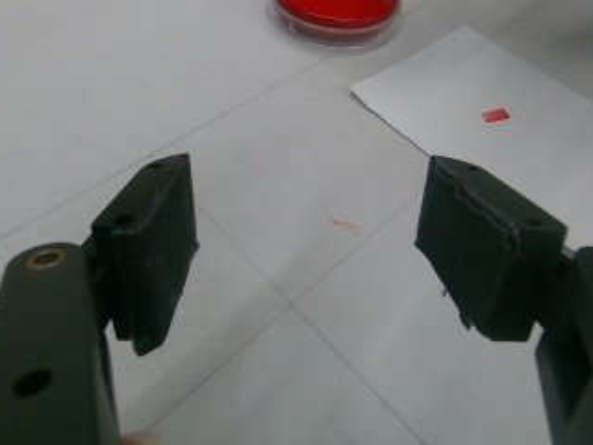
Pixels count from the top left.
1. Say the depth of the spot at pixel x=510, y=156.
around 19.9 centimeters
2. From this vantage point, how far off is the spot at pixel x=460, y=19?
around 26.1 centimeters
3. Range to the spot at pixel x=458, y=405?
around 13.4 centimeters
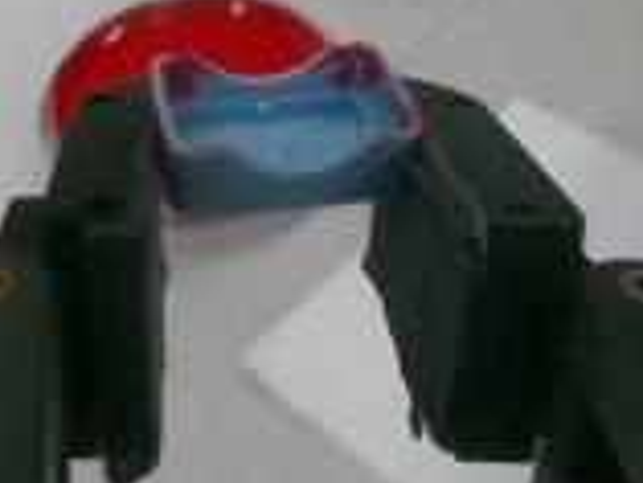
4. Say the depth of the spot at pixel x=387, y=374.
around 19.0 centimeters
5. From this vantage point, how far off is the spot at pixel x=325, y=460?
around 17.9 centimeters
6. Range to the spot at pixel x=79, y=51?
around 23.2 centimeters
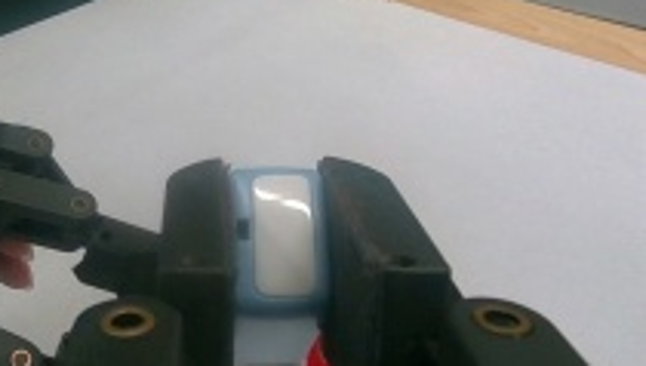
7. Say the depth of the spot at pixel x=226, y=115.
around 39.8 centimeters
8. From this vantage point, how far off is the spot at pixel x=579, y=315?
around 27.6 centimeters
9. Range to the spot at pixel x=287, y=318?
around 9.1 centimeters
